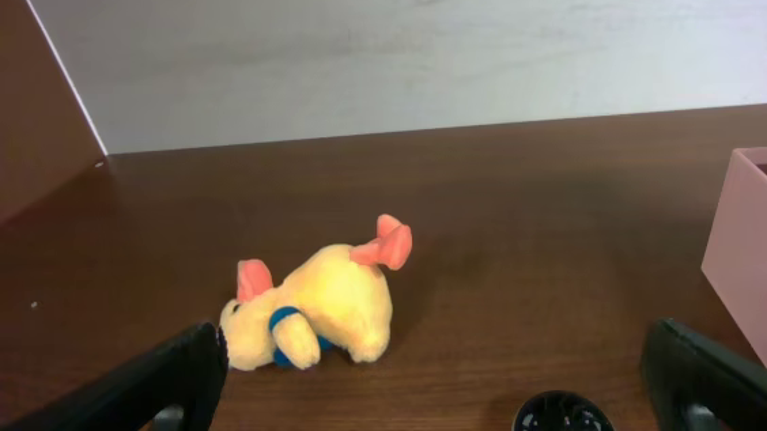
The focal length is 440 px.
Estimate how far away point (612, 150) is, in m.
0.518
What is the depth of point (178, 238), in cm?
45.0
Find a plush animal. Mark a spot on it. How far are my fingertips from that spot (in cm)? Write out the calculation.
Where the fingertips would meet: pixel (432, 343), depth: about 9.5 cm
Plush animal: pixel (328, 309), depth: about 28.3 cm
Ahead = object depth - fingertip depth = 28.3 - 9.5 = 18.8 cm
Right of the fingertips: about -6.9 cm
Down from the fingertips: about 4.4 cm
Total distance = sqrt(ahead^2 + right^2 + down^2) = sqrt(18.8^2 + (-6.9)^2 + 4.4^2) = 20.5 cm
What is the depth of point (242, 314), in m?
0.298
